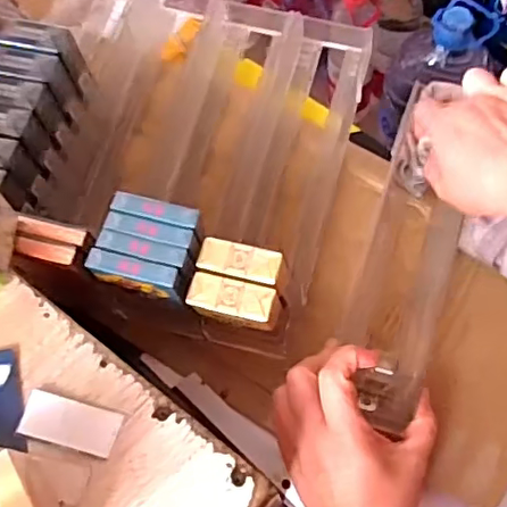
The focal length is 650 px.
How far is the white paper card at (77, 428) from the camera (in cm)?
35.5
